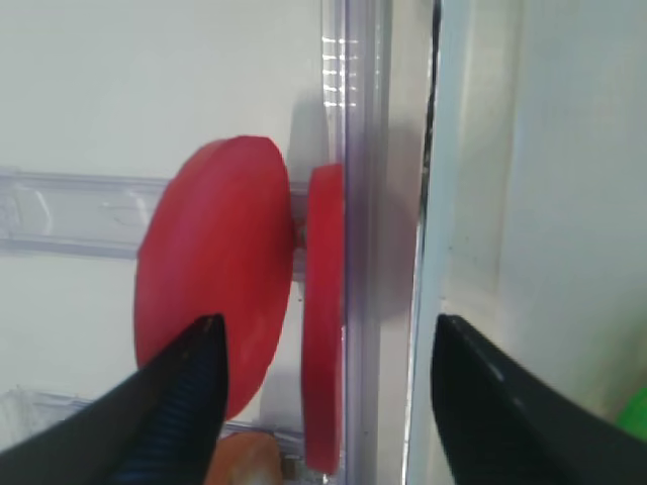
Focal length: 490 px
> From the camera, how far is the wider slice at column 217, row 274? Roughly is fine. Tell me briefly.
The wider slice at column 217, row 274 sits about 5 inches away.
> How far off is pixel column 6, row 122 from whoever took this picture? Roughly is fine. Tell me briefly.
Close to 8 inches.
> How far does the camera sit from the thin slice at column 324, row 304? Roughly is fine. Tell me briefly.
Approximately 4 inches.
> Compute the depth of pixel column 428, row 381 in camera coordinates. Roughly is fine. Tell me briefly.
Estimated at 8 inches.
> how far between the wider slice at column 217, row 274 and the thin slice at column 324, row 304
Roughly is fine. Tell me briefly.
Somewhere around 1 inch.
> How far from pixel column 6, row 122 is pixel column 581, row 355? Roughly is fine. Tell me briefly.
It's about 9 inches.
